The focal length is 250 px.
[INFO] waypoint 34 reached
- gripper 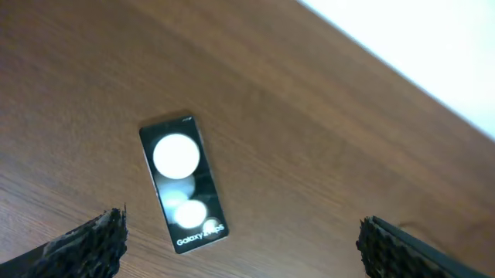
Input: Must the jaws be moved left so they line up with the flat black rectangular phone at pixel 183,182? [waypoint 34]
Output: Yes
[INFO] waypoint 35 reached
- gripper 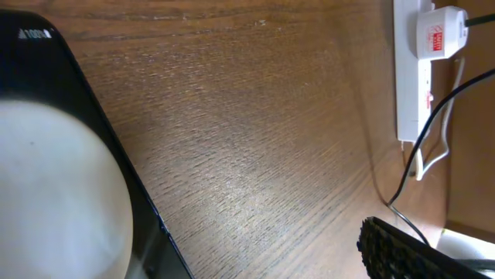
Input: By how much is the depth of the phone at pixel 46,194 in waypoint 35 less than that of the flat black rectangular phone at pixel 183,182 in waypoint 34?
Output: 0.239 metres
